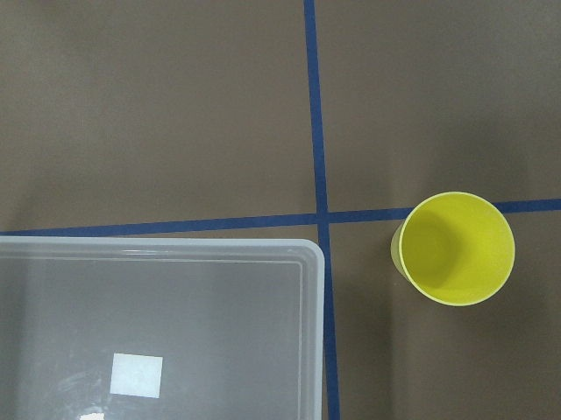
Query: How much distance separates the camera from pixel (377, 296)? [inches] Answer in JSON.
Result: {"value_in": 13.7}
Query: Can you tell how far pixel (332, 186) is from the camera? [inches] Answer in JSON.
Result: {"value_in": 14.2}
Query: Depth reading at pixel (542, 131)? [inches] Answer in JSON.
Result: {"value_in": 13.9}
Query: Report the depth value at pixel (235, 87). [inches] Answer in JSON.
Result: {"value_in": 14.8}
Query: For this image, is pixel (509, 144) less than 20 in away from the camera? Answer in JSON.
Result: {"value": true}
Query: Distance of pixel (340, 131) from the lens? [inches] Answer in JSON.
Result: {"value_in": 14.3}
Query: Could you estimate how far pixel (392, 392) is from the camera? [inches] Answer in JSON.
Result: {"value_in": 13.3}
